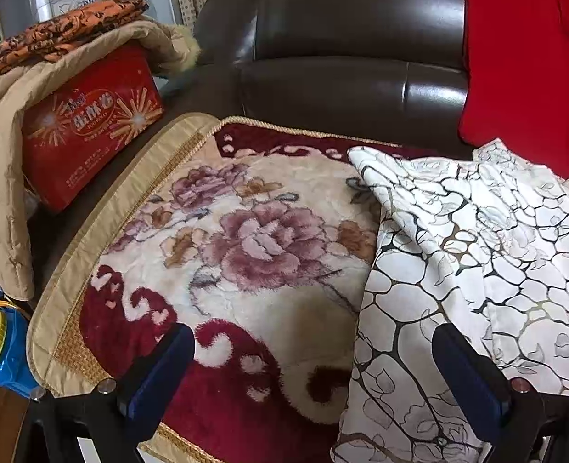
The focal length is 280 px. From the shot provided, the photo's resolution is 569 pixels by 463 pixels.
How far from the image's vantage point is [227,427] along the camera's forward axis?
178mm

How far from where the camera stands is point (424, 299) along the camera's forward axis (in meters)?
0.150

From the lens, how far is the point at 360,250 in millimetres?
263

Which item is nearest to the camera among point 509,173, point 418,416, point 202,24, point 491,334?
point 418,416

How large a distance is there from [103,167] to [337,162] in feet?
1.252

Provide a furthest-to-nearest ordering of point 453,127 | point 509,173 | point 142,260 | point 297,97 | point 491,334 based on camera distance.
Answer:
point 297,97
point 453,127
point 142,260
point 509,173
point 491,334

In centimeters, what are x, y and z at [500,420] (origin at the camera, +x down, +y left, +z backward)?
(5.1, -5.7, -4.6)

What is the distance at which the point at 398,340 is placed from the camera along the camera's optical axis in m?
0.141

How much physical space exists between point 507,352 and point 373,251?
0.157m

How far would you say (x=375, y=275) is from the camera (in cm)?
18.4

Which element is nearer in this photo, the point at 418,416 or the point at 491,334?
the point at 418,416

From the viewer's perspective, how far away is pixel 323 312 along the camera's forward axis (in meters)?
0.221

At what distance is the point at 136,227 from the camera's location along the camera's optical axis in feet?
1.207

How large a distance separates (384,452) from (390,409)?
2.7cm

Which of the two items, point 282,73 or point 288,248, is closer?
point 288,248

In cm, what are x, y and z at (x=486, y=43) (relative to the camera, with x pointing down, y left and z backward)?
(-33.1, -33.2, -30.6)

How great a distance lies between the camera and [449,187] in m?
0.218

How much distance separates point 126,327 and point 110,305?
0.153 ft

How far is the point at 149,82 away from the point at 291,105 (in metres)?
0.276

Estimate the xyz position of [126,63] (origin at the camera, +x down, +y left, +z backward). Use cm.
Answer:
(-28.2, 27.2, -35.8)

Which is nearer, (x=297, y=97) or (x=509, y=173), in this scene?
(x=509, y=173)

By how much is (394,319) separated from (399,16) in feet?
1.756

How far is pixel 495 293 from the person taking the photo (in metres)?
0.153
